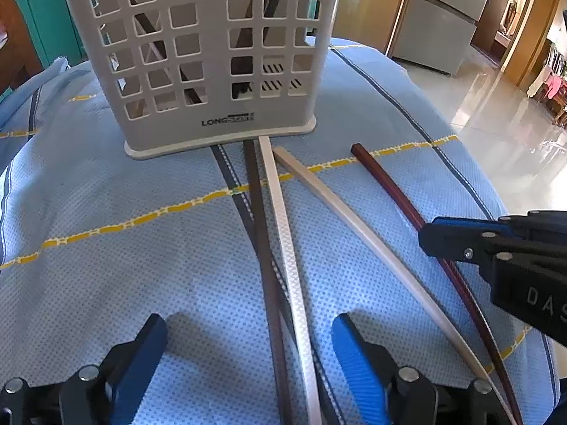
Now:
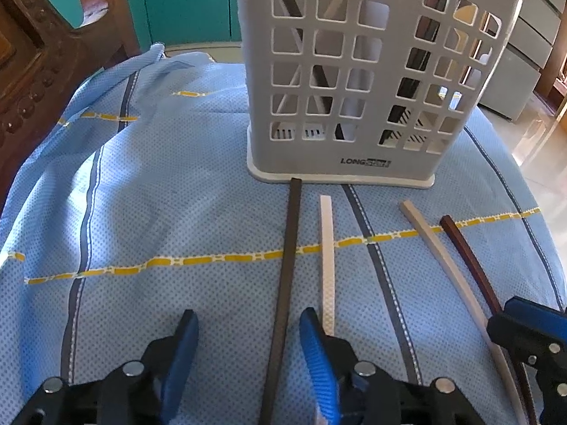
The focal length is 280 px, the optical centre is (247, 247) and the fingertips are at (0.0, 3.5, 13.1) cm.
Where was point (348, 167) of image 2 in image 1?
[212, 128]
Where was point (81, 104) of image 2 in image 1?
out of view
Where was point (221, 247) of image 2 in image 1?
[98, 222]
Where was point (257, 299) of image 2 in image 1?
[130, 262]
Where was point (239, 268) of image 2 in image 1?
[112, 237]
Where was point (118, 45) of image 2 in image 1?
[20, 67]
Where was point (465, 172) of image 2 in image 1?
[361, 114]
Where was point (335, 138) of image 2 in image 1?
[188, 104]
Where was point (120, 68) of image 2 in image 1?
[25, 87]
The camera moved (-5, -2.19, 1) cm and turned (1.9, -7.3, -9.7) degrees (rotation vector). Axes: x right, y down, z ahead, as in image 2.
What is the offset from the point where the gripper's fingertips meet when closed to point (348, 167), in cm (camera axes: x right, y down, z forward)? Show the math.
Match in image 1: (212, 128)
Lens distortion: too large to triangulate
Estimated depth ≈ 15.9 cm
Right of the camera ≈ 6.2 cm
Down from the camera ≈ -4.9 cm
From the fingertips = (right, down, depth) − fingertips = (6.2, -4.9, 15.9) − (0.0, 3.5, 13.1) = (6.2, -8.4, 2.8) cm
Is that point where the fingertips would close? no
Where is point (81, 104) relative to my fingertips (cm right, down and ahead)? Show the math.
Match in image 1: out of view, so can't triangulate
Estimated depth ≈ 17.8 cm
Right of the camera ≈ -13.6 cm
Down from the camera ≈ -11.7 cm
From the fingertips = (right, down, depth) − fingertips = (-13.6, -11.7, 17.8) − (0.0, 3.5, 13.1) = (-13.6, -15.2, 4.7) cm
Is that point where the fingertips would close? no
